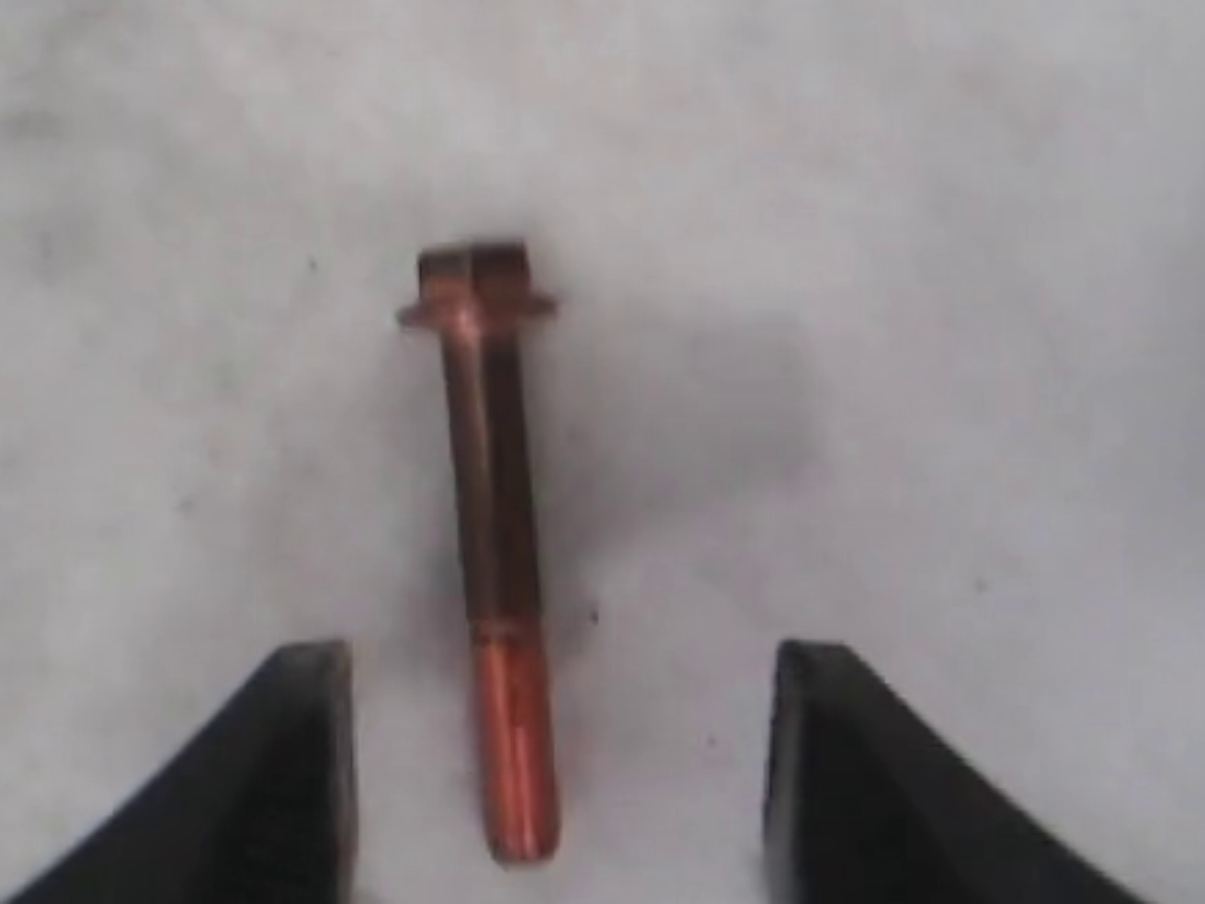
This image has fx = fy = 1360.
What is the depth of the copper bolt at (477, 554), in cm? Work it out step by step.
Real size ≈ 6.7 cm
Opposite edges: (476, 244), (479, 767)
Apparent size = √((479 - 476)² + (767 - 244)²) = 523 px
Depth = focal length · real size / apparent size = 1360 · 6.7 / 523 = 17.4 cm
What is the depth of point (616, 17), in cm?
19.5
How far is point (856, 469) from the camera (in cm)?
19.6
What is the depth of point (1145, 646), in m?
0.204
